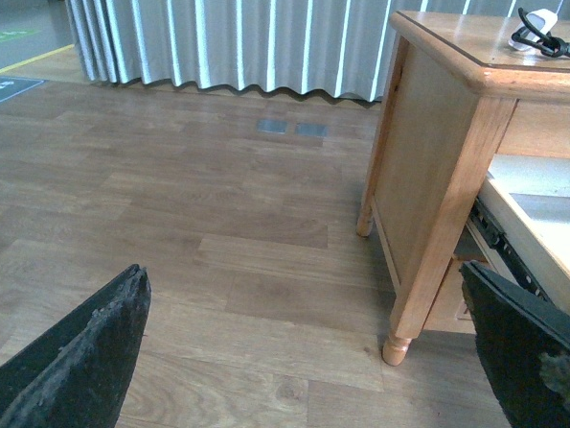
How far forward of the tool tip is the charger seen at (539,33), along the tool axis?

0.344 m

Which way is the charger seen at (539,33) from the fingertips, left or right, and how far?

Right: 0.274 m

